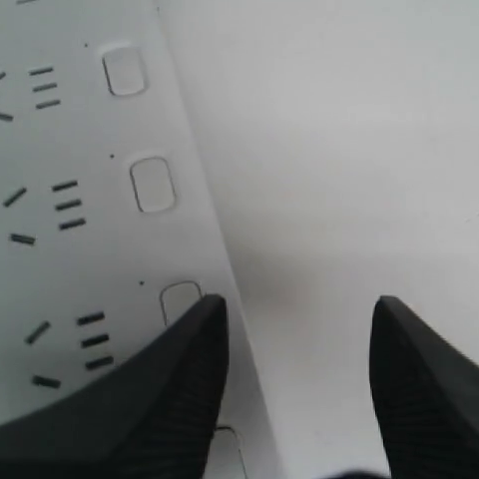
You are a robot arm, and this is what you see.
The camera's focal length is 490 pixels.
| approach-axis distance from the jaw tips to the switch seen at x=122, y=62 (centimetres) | 6.6 |
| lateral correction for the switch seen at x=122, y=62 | left |
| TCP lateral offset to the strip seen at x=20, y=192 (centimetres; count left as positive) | 7.9 |
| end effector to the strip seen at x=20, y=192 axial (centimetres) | 3.5 |
